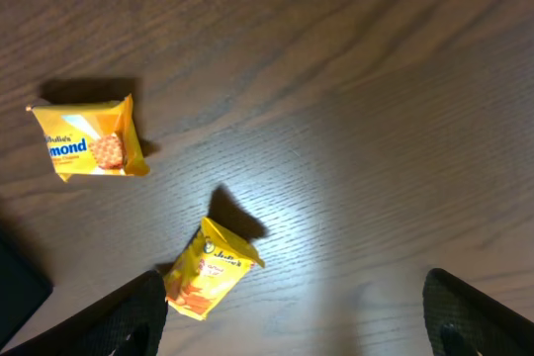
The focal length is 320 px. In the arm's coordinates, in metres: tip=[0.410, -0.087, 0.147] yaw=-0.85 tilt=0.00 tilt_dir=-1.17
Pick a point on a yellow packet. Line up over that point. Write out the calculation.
Yellow packet: pixel (91, 138)
Where the gripper would land: (290, 134)
Error right in the picture ≈ -0.135 m
Error up in the picture ≈ 0.004 m
Picture right, in the arm's axes = (cos(yaw), sin(yaw)) = (cos(-0.85), sin(-0.85)) = (0.660, -0.751)
Picture up, in the arm's axes = (-sin(yaw), cos(yaw)) = (0.751, 0.660)
Move = error right · picture right + error up · picture up = -0.135 · (0.660, -0.751) + 0.004 · (0.751, 0.660) = (-0.086, 0.104) m
Target = tip + move = (0.410, -0.087) + (-0.086, 0.104) = (0.324, 0.017) m
Length of the move = √((-0.086)² + 0.104²) = 0.135 m
Lined up before moving (within 0.02 m)? 0.135 ≥ 0.02, so no
